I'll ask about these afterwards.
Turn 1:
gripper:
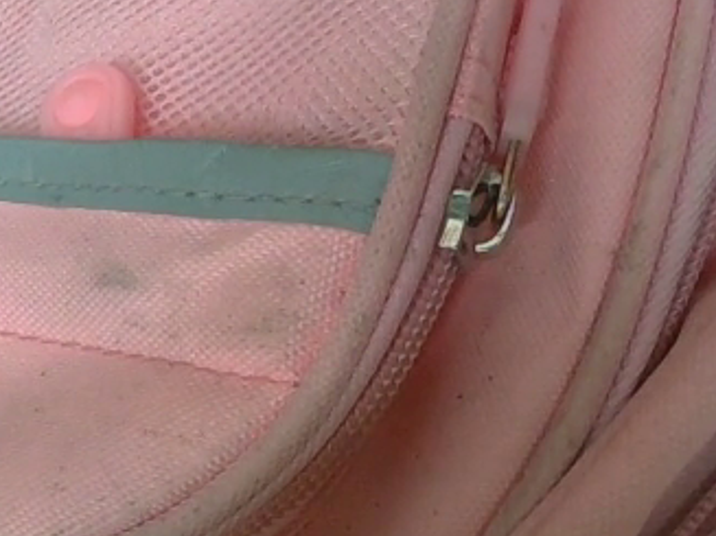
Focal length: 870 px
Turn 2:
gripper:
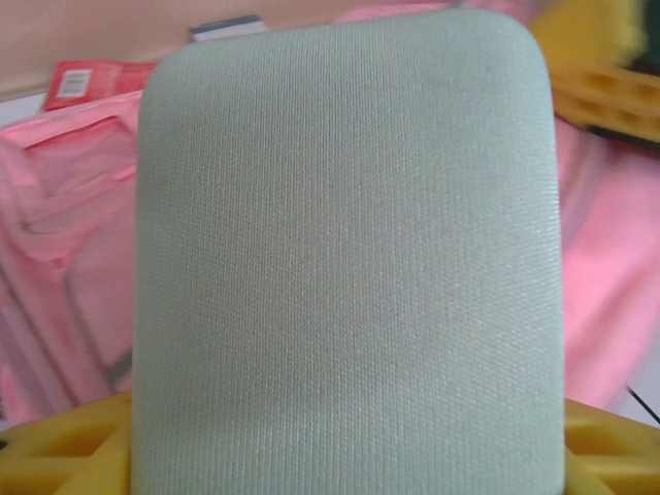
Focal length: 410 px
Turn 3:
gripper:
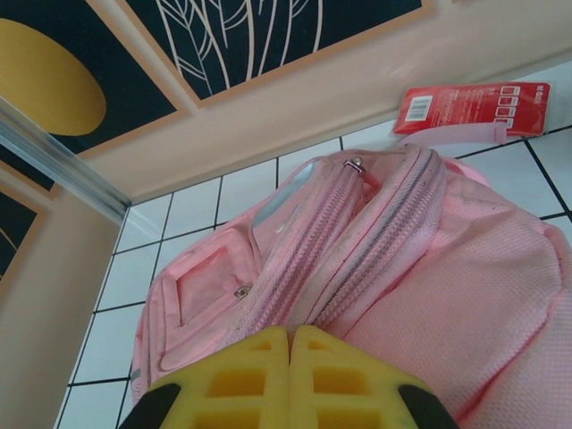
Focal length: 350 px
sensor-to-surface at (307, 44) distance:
43.9 cm
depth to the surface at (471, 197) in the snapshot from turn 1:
9.8 cm
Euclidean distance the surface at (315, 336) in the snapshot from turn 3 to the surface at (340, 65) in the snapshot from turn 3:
44.4 cm
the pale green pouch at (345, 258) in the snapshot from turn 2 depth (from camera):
5.9 cm
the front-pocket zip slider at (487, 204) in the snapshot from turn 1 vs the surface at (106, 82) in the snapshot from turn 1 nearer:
The front-pocket zip slider at (487, 204) in the snapshot from turn 1
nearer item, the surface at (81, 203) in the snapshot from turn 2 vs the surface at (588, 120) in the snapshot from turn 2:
The surface at (588, 120) in the snapshot from turn 2
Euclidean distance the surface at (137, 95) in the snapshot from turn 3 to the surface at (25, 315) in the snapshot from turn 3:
34.5 cm
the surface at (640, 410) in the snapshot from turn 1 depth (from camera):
9.1 cm
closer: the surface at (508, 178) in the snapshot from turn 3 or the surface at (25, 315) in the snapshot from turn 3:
The surface at (508, 178) in the snapshot from turn 3
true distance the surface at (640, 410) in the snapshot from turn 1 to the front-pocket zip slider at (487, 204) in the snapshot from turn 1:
2.9 cm
